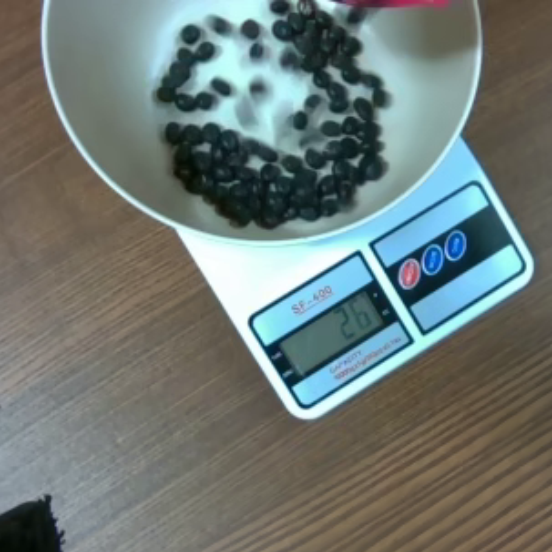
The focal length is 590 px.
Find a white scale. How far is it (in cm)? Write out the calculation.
Pixel: (348, 301)
Edges: (238, 332), (487, 181)
Span in pixels = √((487 − 238)² + (332 − 181)²) = 291 px
True span ≈ 15.2 cm
Distance = focal length × true span / span in pixels = 590 × 15.2 / 291 = 30.8 cm
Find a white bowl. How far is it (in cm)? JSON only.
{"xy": [110, 37], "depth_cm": 25.4}
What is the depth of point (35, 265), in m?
0.315
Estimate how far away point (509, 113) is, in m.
0.339
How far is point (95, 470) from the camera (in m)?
0.309
